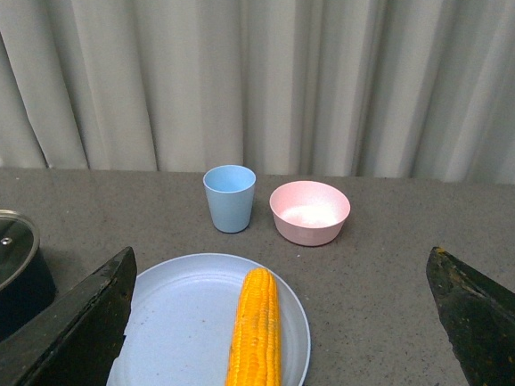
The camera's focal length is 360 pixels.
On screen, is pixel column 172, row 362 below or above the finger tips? Below.
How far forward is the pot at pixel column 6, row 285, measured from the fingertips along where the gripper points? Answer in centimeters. 17.7 cm.
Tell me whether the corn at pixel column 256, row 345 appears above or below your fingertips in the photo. Below.
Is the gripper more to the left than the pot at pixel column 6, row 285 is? No.
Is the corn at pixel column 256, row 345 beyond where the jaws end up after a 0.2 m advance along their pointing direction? No.
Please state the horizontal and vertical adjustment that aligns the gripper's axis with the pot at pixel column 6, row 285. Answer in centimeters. 25.2 cm to the left, then 20.6 cm down.
